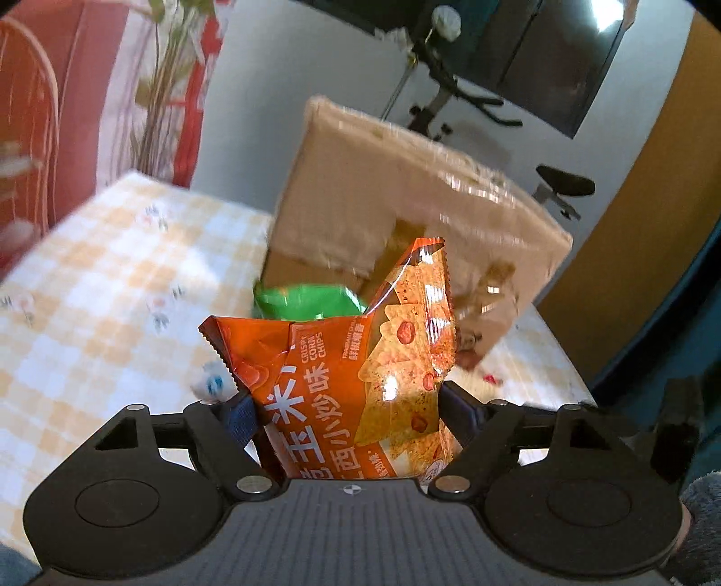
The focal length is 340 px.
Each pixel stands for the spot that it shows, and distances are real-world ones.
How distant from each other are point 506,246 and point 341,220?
0.533 ft

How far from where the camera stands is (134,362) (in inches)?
9.93

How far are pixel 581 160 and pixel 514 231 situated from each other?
1.263 meters

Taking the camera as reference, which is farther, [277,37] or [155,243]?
[277,37]

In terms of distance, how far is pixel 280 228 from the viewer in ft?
0.939

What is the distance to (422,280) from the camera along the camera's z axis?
13.6 centimetres

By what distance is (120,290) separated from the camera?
0.301m

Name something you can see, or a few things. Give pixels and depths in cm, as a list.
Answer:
- green chip bag (306, 302): 24.9 cm
- orange corn-chip bag (356, 382): 11.3 cm
- taped cardboard box (406, 198): 27.0 cm
- worktop (89, 288): 28.2 cm

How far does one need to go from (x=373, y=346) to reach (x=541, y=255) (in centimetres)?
27.7

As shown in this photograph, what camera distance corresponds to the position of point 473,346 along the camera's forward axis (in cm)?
39.3

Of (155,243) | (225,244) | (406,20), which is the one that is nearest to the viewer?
(155,243)

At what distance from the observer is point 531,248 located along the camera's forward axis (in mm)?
304

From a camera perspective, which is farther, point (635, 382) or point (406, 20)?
point (406, 20)

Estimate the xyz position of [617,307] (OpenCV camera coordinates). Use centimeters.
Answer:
(72.0, 0.6, 70.1)

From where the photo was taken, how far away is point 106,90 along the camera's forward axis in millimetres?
329

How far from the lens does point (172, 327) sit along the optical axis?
300mm

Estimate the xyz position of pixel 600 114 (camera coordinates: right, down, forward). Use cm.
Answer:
(106.3, -81.9, 96.4)

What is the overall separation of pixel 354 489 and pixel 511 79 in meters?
1.852
